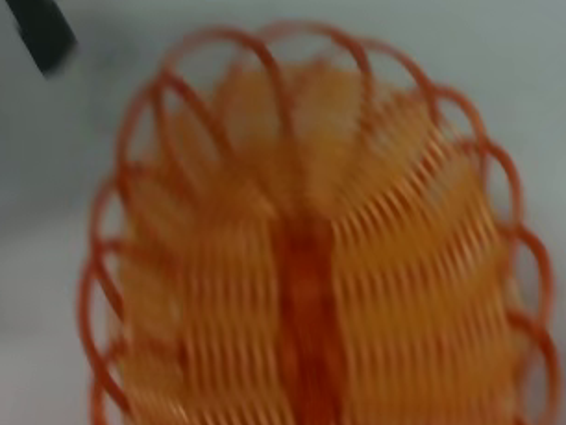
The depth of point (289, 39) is 0.408 m.
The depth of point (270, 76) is 0.365 m.
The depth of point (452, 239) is 0.337 m.
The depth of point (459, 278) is 0.330 m.
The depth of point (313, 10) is 0.430 m.
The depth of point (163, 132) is 0.347 m.
